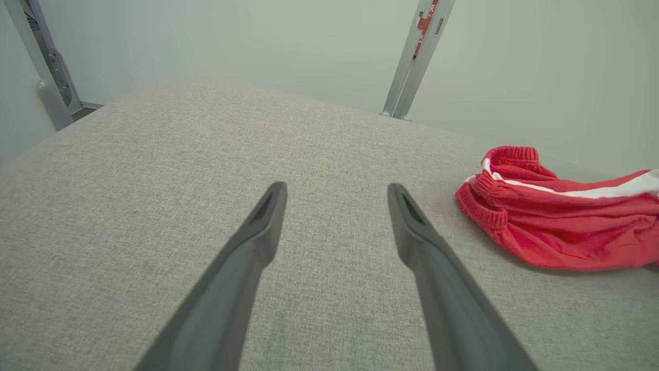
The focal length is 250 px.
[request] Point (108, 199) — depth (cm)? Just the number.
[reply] 20.3
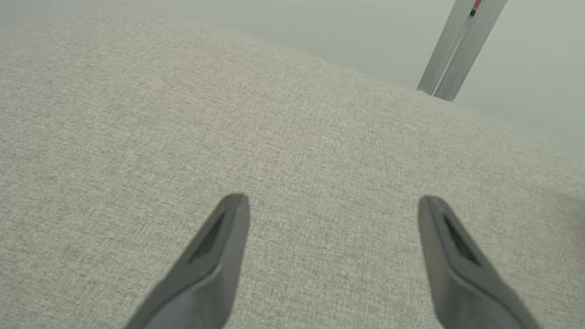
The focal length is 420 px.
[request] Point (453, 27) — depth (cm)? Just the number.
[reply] 71.8
